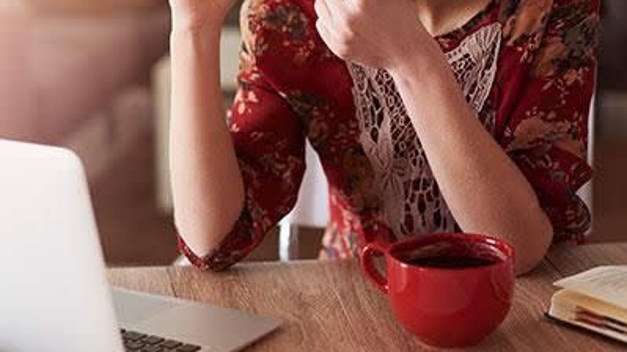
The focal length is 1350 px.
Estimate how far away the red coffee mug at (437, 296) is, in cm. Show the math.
Endpoints: (360, 266), (514, 266)
Physical size ~ 11.8 cm
Size in pixels = 514 - 360 = 154 px
Distance from the camera = focal length * physical size / size in pixels = 1350 * 11.8 / 154 = 103.4 cm
